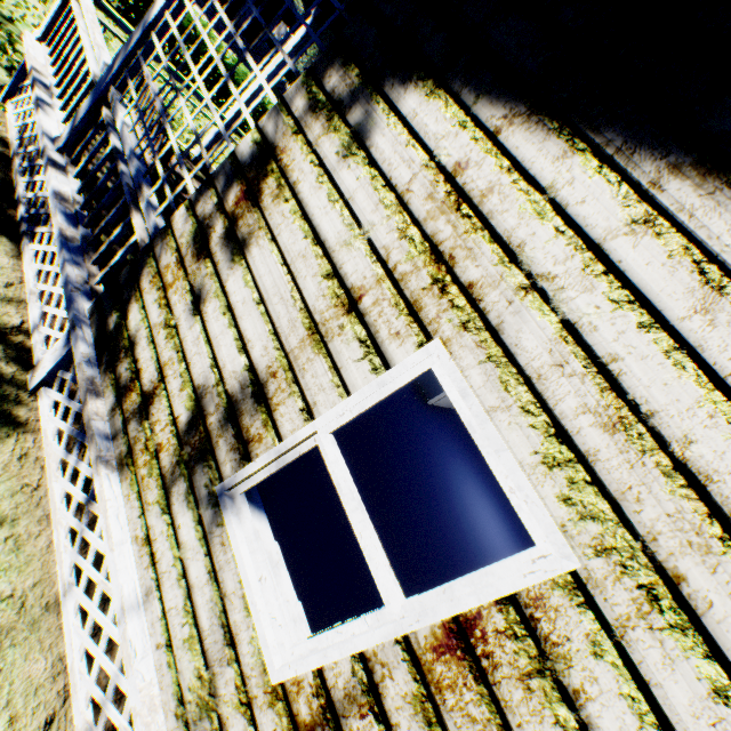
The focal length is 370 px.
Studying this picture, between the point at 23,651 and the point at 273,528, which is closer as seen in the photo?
the point at 23,651

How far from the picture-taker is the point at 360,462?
5.92 metres

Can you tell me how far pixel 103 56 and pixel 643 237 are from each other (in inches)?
222

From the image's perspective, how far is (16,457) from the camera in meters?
3.16

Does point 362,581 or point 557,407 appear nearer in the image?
point 557,407

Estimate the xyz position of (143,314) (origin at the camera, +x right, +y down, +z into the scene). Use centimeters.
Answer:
(-173, -40, 285)

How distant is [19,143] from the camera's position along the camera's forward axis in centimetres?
500

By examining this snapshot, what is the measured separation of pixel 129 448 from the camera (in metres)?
2.67

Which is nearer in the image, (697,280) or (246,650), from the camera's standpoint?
(697,280)

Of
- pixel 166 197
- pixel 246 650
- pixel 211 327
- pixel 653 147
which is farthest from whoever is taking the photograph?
pixel 166 197

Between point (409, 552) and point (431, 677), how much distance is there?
4.38 metres

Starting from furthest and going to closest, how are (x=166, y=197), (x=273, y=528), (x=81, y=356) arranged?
(x=166, y=197) → (x=273, y=528) → (x=81, y=356)

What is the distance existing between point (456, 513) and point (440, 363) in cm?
746

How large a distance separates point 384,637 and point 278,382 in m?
1.35

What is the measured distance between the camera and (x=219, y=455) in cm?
224

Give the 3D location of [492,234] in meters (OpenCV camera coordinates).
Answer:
(0.58, -0.60, 1.67)

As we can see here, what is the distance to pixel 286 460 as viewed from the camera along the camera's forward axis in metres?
2.05

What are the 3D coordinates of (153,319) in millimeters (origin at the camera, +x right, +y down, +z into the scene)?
(-1611, -352, 2779)

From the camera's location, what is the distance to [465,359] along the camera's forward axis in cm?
164

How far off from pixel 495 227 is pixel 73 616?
3.99 metres

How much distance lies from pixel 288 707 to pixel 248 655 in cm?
32

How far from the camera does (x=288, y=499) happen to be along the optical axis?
161 inches

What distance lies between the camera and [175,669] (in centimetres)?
214
